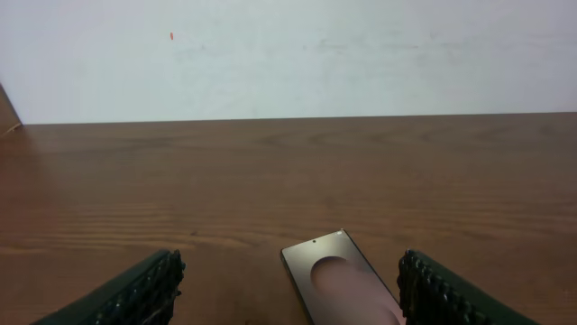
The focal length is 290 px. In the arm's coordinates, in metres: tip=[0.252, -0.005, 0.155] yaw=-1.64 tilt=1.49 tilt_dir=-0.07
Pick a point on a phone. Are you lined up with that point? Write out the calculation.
Phone: pixel (343, 293)
Spot straight below the gripper: below the image
Gap right in the image ≈ 0.047 m
Gap up in the image ≈ 0.102 m
Image right, in the arm's axes = (cos(yaw), sin(yaw)) = (cos(-1.64), sin(-1.64)) = (-0.069, -0.998)
Image up, in the arm's axes = (-sin(yaw), cos(yaw)) = (0.998, -0.069)
Move = gap right × image right + gap up × image up = 0.047 × (-0.069, -0.998) + 0.102 × (0.998, -0.069) = (0.099, -0.054) m
New position = tip + move = (0.252, -0.005) + (0.099, -0.054) = (0.351, -0.059) m
Length of the move = √(0.099² + (-0.054)²) = 0.113 m
Lined up (within 0.02 m)? 0.113 ≥ 0.02, so no
